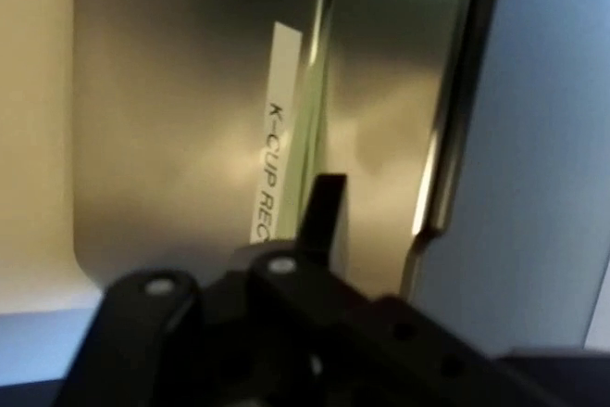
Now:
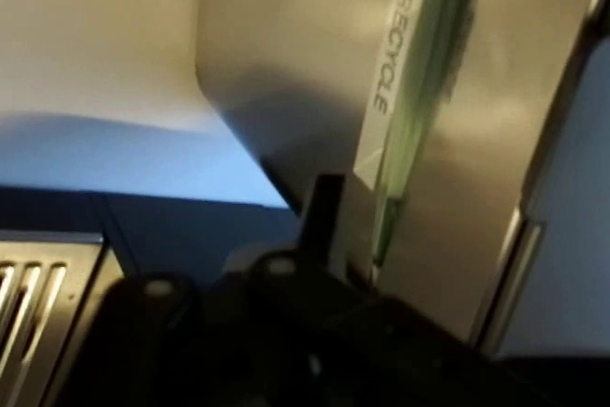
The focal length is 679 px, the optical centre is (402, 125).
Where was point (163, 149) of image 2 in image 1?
[45, 332]
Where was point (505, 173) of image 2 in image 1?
hidden
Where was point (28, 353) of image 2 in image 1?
out of view
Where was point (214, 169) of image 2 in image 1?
hidden
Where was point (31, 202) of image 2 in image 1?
out of view
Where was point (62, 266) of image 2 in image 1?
out of view
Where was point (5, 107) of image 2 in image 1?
out of view
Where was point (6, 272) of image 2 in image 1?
out of view
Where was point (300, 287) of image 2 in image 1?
on the gripper
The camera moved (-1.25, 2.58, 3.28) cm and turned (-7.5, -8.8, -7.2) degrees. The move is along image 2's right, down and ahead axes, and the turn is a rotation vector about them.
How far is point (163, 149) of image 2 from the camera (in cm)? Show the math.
Same point in image 1: (45, 332)
Lens distortion: small
Corrected for the turn = (45, 332) rotated by (7.5, 8.8, 7.2) degrees = (161, 192)
Shift in y = 192 - 149 = 43 px
Pixels from centre = 192 - 125 = 67 px
Depth = (focal length * move down - pixels from centre * move ahead) / shift = (679 * 2.58 - 67 * 3.28) / 43 = (1751.82 - 219.76) / 43 = 1532.06 / 43 = 35.6 cm
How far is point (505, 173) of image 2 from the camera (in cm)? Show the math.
Same point in image 1: hidden, so can't triangulate
Depth: about 16.7 cm
